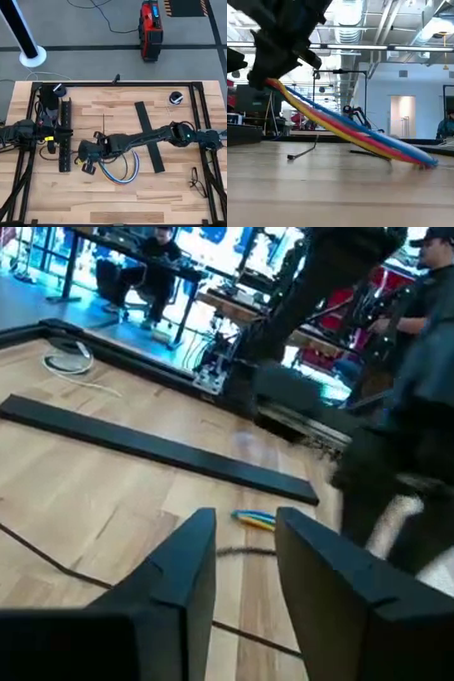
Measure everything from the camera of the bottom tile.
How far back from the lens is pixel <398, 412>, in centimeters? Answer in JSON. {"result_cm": 17.8}
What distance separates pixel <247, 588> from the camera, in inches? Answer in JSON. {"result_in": 13.4}
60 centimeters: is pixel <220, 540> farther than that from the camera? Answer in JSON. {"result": false}
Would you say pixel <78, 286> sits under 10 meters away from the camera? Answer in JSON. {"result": true}
